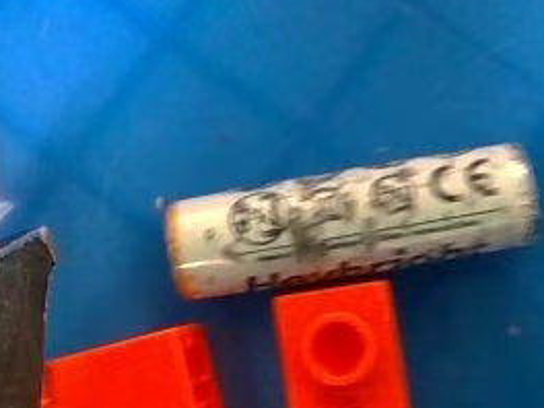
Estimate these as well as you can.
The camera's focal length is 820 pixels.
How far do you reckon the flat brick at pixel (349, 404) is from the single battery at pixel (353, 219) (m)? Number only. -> 0.025
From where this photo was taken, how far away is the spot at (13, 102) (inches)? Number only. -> 5.2
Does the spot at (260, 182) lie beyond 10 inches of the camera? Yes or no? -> No
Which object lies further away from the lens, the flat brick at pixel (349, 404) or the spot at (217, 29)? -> spot at (217, 29)
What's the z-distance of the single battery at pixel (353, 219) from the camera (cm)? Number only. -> 11.1
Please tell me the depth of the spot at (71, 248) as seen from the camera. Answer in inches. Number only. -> 5.1
